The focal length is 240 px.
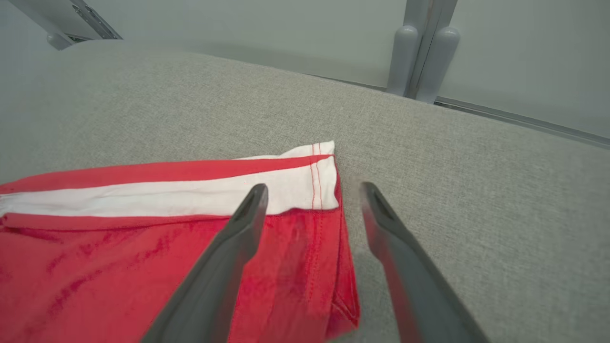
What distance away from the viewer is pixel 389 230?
80 millimetres

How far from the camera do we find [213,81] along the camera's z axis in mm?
256

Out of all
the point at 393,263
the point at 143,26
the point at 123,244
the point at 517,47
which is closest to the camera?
the point at 393,263

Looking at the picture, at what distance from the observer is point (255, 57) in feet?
1.98

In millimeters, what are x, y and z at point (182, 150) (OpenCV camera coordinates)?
(-113, -18, 213)

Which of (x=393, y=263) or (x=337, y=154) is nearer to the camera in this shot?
(x=393, y=263)

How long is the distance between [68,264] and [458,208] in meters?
0.28

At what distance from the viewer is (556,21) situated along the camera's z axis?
11.36 inches

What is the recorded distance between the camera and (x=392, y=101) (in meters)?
0.21

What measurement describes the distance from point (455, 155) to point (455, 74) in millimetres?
344

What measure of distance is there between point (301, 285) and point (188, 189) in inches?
4.50

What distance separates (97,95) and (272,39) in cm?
36.9

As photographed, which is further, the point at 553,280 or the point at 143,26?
the point at 143,26

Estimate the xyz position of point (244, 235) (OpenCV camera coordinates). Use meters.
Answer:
(-0.021, 0.023, 0.081)

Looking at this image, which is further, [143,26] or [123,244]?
[143,26]

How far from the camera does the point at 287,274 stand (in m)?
0.15

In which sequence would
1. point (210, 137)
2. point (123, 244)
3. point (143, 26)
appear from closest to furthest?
1. point (123, 244)
2. point (210, 137)
3. point (143, 26)

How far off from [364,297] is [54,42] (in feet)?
3.63

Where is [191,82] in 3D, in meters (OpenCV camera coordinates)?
(-0.129, -0.099, 0.261)

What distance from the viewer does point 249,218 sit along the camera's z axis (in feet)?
0.28

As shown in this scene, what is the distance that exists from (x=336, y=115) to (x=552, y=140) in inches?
6.52

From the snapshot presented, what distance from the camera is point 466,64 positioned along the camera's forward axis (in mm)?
401

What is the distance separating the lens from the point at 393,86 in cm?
50.5
